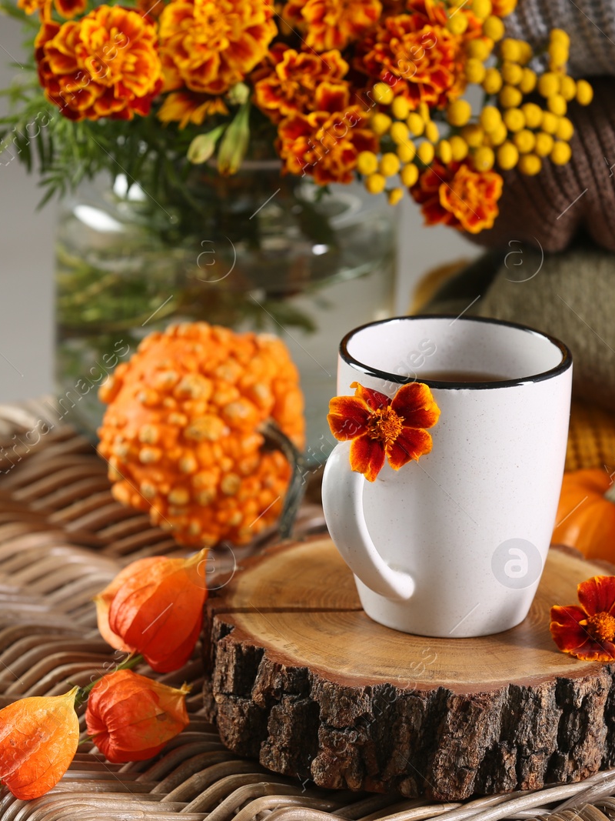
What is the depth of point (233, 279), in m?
1.60
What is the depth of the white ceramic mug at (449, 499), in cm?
134.5
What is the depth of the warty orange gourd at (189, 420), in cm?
152.6
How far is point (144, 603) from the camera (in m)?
1.39
